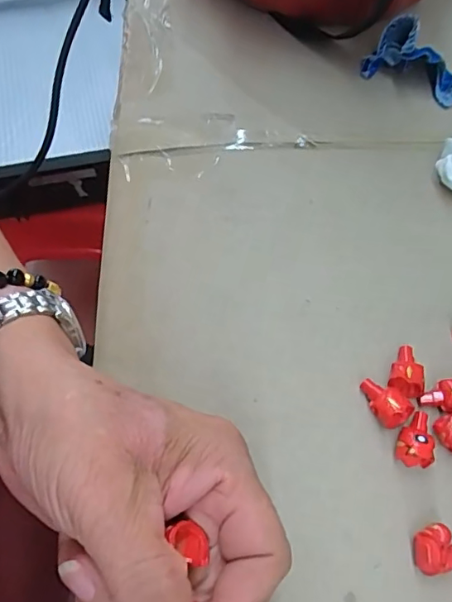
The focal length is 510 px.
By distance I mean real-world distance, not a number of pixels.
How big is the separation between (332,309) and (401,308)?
1.48 inches

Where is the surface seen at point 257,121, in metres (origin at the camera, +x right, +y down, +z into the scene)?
(0.021, -0.118, 0.337)

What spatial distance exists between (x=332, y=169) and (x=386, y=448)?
175 mm

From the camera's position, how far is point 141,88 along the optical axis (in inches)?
14.00

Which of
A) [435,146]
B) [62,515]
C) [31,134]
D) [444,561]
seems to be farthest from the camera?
[31,134]

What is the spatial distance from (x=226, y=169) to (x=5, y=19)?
0.64 m

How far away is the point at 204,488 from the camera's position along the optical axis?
0.568ft

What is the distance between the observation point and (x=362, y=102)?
35.3cm

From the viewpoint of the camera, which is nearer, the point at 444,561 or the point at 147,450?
the point at 147,450

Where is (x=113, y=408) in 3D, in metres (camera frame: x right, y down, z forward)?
(-0.039, 0.038, 0.180)

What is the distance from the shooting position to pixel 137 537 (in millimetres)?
154

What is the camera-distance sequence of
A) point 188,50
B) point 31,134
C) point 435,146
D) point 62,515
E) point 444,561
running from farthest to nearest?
point 31,134, point 188,50, point 435,146, point 444,561, point 62,515

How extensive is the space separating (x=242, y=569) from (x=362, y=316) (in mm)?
149

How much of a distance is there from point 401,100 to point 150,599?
0.34m

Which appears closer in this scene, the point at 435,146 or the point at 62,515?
the point at 62,515

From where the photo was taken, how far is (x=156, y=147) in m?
0.33

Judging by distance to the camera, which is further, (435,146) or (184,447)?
(435,146)

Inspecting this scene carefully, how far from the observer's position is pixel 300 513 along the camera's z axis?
0.23 meters

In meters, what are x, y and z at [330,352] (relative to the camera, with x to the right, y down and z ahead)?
(0.055, 0.027, 0.265)

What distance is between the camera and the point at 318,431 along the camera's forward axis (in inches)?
9.64

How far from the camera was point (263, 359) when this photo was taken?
265mm

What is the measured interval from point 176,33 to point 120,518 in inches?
13.87

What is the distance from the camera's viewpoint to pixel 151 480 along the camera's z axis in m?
0.17
